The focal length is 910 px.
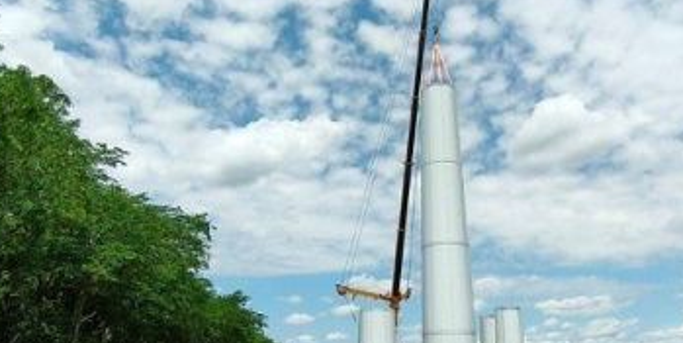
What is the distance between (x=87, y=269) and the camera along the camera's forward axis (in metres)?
34.3

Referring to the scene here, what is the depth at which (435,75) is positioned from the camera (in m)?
77.2

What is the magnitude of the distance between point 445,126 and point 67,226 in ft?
142

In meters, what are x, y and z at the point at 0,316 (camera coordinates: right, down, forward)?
(-14.84, 6.29, 40.41)

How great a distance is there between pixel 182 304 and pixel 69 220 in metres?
20.6

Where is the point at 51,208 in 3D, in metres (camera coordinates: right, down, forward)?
(-9.07, 1.15, 28.84)

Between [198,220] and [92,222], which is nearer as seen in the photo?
[92,222]

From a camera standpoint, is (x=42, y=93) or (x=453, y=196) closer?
(x=42, y=93)

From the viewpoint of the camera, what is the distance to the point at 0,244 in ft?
94.8

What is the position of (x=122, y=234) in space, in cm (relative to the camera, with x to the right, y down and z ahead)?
(-964, 274, 4049)

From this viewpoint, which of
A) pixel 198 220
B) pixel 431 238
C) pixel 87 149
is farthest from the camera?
pixel 431 238

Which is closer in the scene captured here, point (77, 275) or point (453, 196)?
point (77, 275)

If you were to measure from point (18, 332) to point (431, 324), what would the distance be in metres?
33.9

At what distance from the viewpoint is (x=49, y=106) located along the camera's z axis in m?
33.5

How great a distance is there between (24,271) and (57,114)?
678 centimetres

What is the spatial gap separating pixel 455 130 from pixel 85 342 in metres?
33.2

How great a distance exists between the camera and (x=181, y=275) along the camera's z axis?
5027 cm

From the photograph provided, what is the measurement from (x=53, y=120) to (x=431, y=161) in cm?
4113

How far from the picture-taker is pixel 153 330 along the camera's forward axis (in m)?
56.4

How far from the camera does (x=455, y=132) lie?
7178 centimetres

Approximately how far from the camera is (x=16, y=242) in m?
29.6

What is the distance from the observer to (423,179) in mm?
70394

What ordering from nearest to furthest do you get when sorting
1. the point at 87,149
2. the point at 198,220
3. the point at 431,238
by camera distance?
1. the point at 87,149
2. the point at 198,220
3. the point at 431,238
